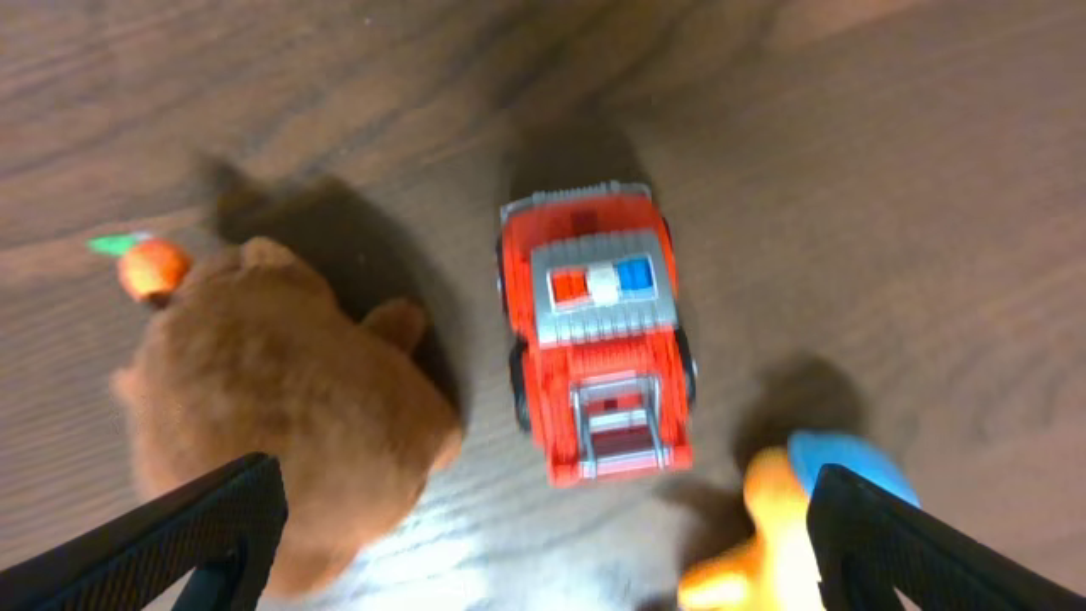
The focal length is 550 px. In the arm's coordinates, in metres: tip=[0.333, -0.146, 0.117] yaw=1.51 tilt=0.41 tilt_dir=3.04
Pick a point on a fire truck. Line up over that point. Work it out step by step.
Fire truck: pixel (598, 331)
Spot straight below the gripper: (534, 415)
Error right in the picture: about 0.017 m
Error up in the picture: about 0.026 m
Picture right, in the arm's axes = (cos(yaw), sin(yaw)) = (cos(1.51), sin(1.51)) = (0.061, 0.998)
Picture up, in the arm's axes = (-sin(yaw), cos(yaw)) = (-0.998, 0.061)
Move = error right * picture right + error up * picture up = 0.017 * (0.061, 0.998) + 0.026 * (-0.998, 0.061) = (-0.025, 0.019) m
New position = tip + move = (0.333, -0.146) + (-0.025, 0.019) = (0.308, -0.127) m
Length of the move = sqrt((-0.025)^2 + 0.019^2) = 0.031 m
Lined up before moving (within 0.02 m)? 0.031 >= 0.02, so no
